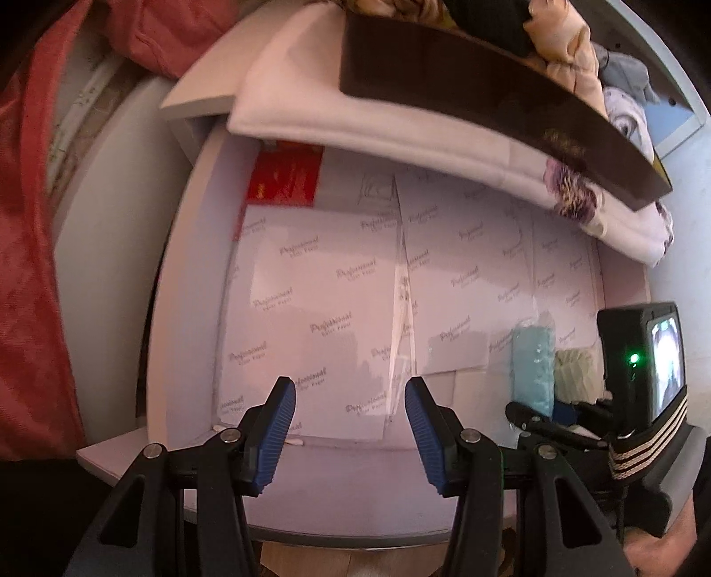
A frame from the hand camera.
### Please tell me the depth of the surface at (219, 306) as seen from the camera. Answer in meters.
About 0.179m.

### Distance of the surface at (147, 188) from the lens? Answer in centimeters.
Roughly 16.0cm from the viewpoint.

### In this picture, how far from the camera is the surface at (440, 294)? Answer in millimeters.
Roughly 207mm from the viewpoint.

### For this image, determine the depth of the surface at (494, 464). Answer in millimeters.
About 61mm from the camera.

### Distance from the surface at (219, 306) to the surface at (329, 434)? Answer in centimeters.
About 12.1cm.

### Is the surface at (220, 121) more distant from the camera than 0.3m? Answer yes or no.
no

